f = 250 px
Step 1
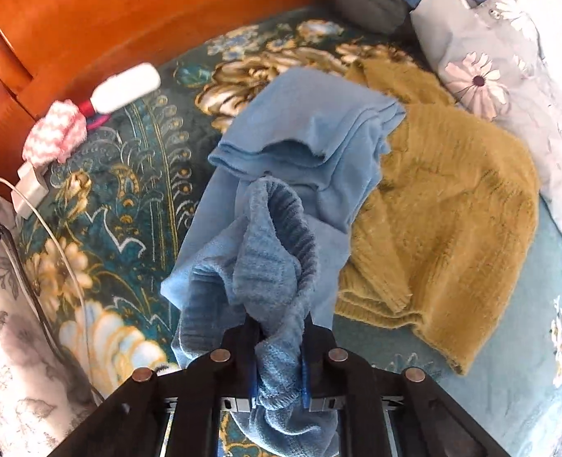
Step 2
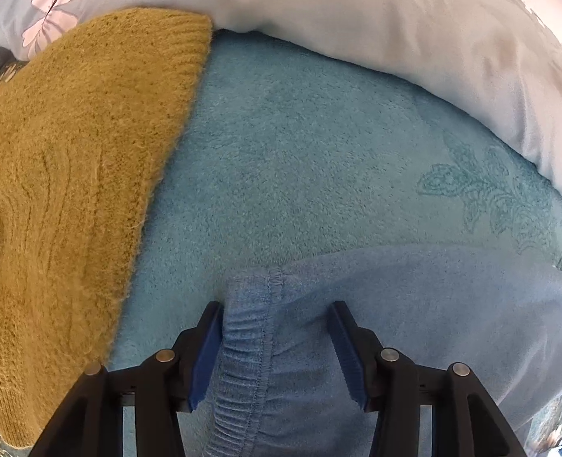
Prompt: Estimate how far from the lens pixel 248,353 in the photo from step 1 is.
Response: 3.3 inches

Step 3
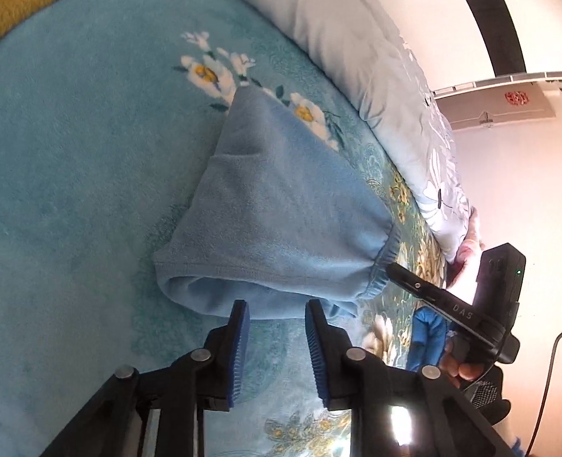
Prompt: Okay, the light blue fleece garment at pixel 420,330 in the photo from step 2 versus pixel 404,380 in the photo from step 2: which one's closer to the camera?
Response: pixel 404,380 in the photo from step 2

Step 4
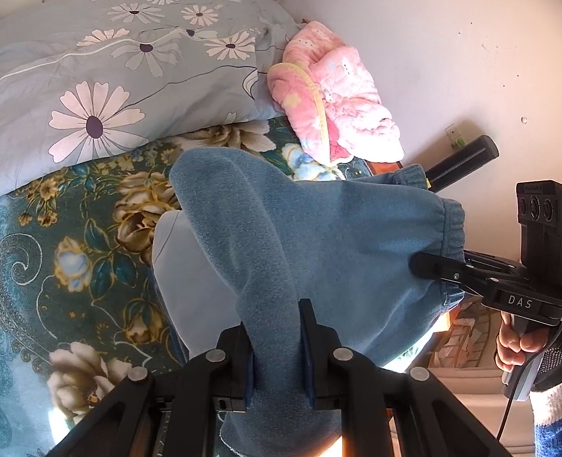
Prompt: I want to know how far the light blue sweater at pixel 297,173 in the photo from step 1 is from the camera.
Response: 7.6 inches

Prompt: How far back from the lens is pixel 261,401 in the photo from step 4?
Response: 3.3 inches

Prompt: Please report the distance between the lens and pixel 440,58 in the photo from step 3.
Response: 45.3 inches

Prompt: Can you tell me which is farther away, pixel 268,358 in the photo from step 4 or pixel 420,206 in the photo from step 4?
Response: pixel 420,206 in the photo from step 4

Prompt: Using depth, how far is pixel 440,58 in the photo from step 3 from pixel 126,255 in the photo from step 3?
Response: 76.1 inches

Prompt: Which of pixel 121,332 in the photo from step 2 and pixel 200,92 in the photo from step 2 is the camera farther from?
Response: pixel 200,92 in the photo from step 2

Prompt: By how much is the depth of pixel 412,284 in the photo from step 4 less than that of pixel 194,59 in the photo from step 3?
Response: 1.6 inches

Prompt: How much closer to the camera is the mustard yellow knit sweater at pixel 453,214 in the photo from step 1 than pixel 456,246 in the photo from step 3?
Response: 19.9 inches

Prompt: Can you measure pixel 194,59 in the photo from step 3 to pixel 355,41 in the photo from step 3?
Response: 12.6 inches

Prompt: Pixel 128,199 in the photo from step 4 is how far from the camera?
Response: 14.4 inches

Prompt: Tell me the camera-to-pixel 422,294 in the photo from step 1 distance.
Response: 7.3 inches

